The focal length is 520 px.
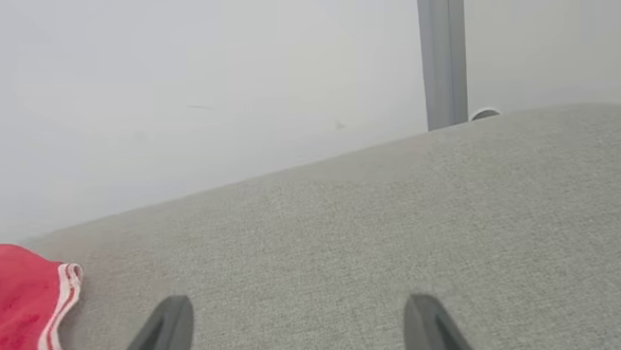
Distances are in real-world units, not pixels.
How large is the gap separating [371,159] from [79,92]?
328 mm

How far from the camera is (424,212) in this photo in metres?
0.349

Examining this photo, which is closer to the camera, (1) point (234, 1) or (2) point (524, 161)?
(2) point (524, 161)

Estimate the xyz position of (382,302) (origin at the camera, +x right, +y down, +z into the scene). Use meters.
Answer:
(0.039, 0.070, 0.281)

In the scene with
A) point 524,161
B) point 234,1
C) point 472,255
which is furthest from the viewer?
point 234,1

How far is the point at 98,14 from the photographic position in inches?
20.79

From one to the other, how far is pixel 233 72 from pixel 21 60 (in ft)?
0.711

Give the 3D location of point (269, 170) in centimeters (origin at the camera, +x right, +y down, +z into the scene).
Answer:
(-4.9, -0.4, 63.3)

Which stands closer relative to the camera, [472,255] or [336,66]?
[472,255]

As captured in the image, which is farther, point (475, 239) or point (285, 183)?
point (285, 183)

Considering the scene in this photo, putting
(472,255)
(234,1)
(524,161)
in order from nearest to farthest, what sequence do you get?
(472,255) → (524,161) → (234,1)

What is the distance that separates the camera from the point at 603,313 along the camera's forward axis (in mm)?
252

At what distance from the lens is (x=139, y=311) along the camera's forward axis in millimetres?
311

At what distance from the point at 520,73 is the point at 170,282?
1.803 feet

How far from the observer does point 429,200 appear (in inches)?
14.17

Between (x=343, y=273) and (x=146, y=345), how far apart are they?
226 mm

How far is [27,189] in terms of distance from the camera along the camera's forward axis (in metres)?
0.588

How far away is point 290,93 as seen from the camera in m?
0.602

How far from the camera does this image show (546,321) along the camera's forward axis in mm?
254

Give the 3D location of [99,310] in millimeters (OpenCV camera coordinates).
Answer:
(-133, 86, 320)

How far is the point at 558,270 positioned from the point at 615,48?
1.778 feet

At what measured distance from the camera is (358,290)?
293mm

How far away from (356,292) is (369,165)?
15.1cm
